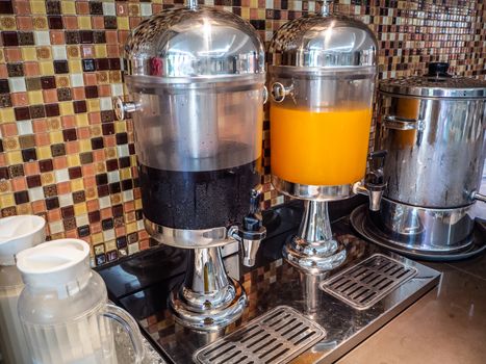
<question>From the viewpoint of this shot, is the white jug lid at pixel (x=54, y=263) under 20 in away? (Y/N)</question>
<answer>N</answer>
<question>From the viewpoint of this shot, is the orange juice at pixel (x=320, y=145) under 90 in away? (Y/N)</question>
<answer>Y</answer>
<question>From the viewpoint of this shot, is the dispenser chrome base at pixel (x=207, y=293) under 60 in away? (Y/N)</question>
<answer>Y</answer>
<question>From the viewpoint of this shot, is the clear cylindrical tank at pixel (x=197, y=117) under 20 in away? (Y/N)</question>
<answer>N</answer>
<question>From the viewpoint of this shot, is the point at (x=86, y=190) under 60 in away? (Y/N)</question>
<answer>Y</answer>
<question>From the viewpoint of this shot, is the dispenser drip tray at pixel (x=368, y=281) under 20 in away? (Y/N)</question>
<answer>N</answer>
